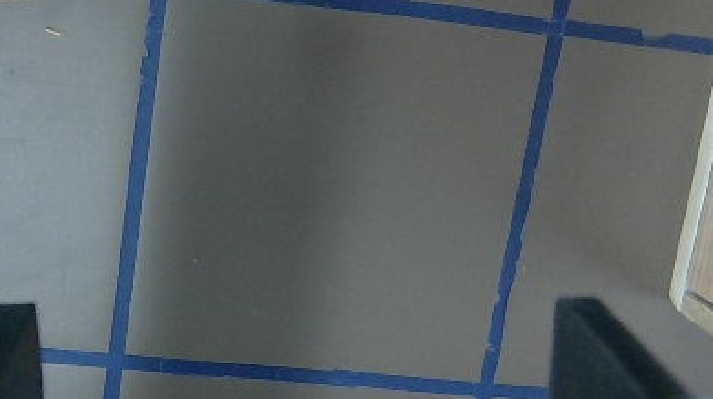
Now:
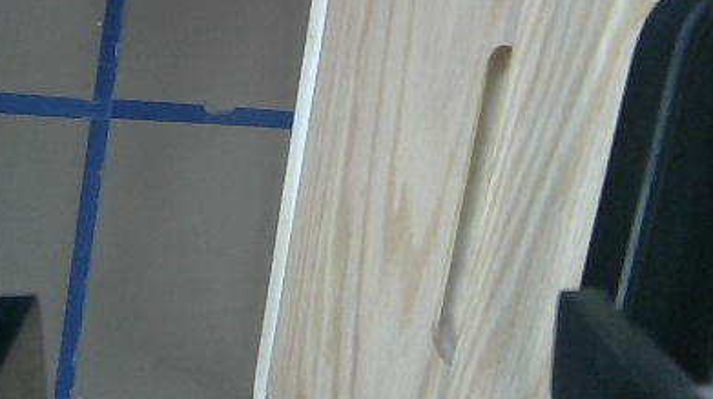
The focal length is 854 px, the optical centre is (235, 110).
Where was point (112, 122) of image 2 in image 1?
[564, 39]
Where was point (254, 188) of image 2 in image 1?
[681, 105]
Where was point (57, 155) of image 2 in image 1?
[519, 63]
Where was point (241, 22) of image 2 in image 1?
out of view
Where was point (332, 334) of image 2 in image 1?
out of view
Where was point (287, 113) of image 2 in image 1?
out of view
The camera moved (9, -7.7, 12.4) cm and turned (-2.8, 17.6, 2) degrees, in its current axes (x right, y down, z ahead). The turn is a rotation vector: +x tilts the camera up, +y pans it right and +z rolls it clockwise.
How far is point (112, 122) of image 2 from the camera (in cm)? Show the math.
In image 1: (564, 39)
Lens distortion: small
Without the rotation = (564, 39) rotated by (2.8, -17.6, -2) degrees = (285, -4)
Disparity in x = 285 - 112 = 173 px
Pixels from centre = 285 - 235 = 50 px
Depth = (focal length * move right - pixels from centre * move ahead) / disparity = (854 * 9 - 50 * 12.4) / 173 = (7686 - 620) / 173 = 7066 / 173 = 40.8 cm
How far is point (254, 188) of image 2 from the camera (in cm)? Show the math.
In image 1: (681, 105)
Lens distortion: small
Without the rotation = (681, 105) rotated by (2.8, -17.6, -2) degrees = (385, 56)
Disparity in y = 56 - 188 = -132 px
Pixels from centre = 56 - 110 = -54 px
Depth = (focal length * move down - pixels from centre * move ahead) / disparity = (854 * (-7.7) - (-54) * 12.4) / (-132) = (-6575.8 - (-669.6)) / (-132) = -5906.2 / (-132) = 44.7 cm
